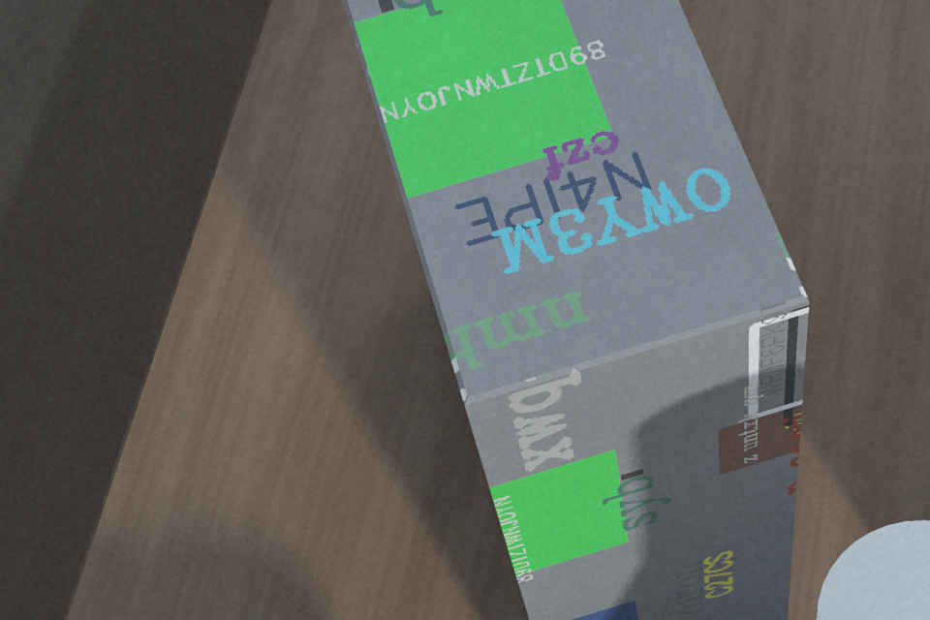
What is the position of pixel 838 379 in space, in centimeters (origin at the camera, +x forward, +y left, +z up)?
(51.2, -10.9, -2.0)

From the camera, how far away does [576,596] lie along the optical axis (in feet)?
1.12

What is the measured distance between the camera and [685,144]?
0.922 ft

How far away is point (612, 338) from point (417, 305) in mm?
281

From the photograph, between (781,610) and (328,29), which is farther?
(328,29)

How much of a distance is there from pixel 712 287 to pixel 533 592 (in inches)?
3.58

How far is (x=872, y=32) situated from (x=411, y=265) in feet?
0.55

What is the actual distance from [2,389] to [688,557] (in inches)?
18.03

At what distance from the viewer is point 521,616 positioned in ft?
1.61

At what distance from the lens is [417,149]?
0.29 meters

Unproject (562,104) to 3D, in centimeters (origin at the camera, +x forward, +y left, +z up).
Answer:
(28.8, -1.6, 3.4)

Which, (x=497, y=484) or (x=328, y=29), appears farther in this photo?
(x=328, y=29)

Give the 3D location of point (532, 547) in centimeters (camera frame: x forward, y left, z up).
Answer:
(31.6, -1.2, -4.3)

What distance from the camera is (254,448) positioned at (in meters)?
0.53

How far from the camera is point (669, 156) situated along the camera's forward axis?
0.28 metres

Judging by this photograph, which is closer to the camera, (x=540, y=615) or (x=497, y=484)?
(x=497, y=484)

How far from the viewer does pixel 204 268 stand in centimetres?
56.1

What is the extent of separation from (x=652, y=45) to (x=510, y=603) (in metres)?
0.24

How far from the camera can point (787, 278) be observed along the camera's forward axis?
26.7cm

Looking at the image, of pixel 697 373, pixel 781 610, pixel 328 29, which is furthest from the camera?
pixel 328 29

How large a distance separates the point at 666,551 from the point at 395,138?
0.328 ft

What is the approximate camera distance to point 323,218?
0.56 m

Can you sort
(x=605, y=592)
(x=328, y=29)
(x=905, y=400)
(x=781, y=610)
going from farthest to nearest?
(x=328, y=29)
(x=905, y=400)
(x=781, y=610)
(x=605, y=592)
